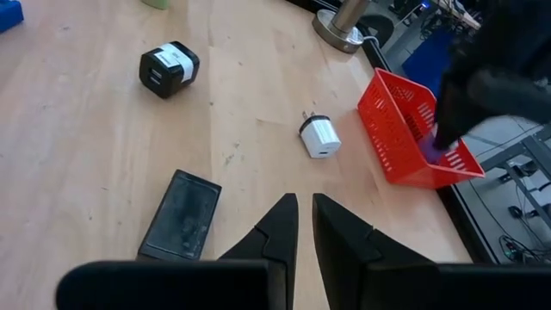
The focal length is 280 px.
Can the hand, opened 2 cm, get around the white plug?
no
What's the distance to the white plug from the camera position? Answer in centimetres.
around 28 cm
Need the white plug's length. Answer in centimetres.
around 5 cm
